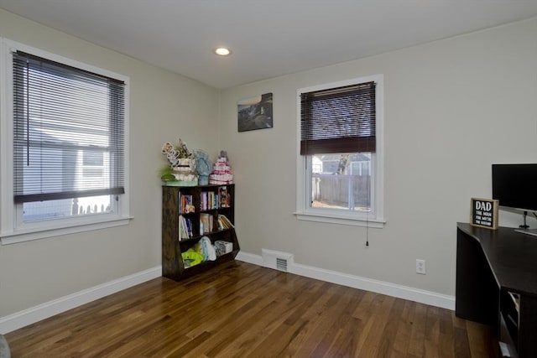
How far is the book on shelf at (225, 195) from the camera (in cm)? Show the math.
Edge pixels: (223, 186), (225, 207)
True span ≈ 30.3 cm
Span in pixels = √((225 − 223)² + (207 − 186)²) = 21 px
Focal length ≈ 270 px
Distance from the camera = focal length × true span ÷ span in pixels = 270 × 30.3 ÷ 21 = 389.6 cm
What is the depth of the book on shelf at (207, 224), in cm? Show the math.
Edge pixels: (203, 213), (203, 234)
True span ≈ 27.9 cm
Span in pixels = 234 − 213 = 21 px
Distance from the camera = focal length × true span ÷ span in pixels = 270 × 27.9 ÷ 21 = 358.7 cm
